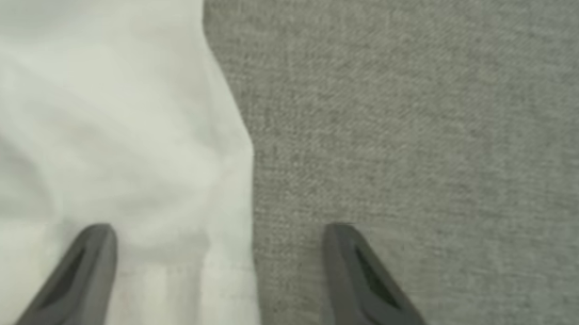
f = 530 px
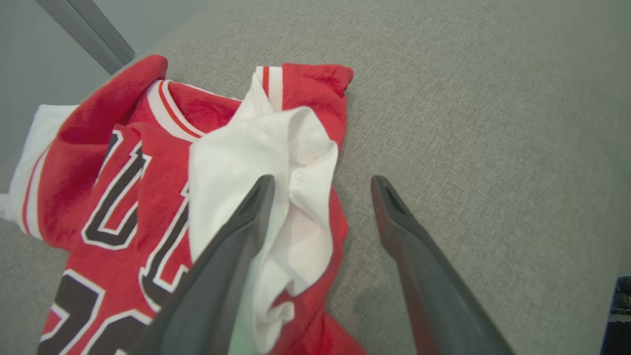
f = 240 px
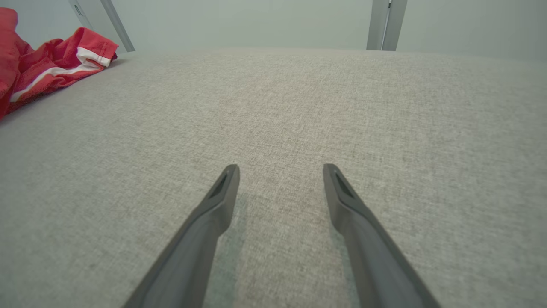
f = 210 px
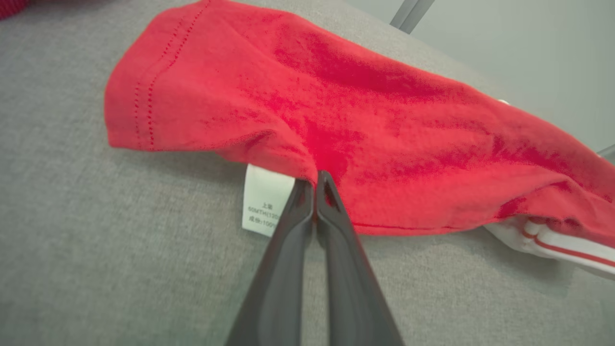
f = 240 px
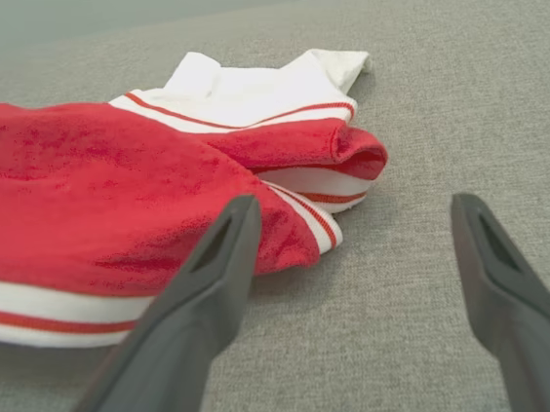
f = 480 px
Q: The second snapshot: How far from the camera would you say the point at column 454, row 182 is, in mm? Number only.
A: 149
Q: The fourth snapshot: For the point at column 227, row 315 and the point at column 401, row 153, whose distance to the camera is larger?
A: point at column 401, row 153
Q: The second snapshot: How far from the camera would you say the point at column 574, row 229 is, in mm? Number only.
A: 135
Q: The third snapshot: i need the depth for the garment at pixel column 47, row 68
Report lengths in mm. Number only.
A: 299
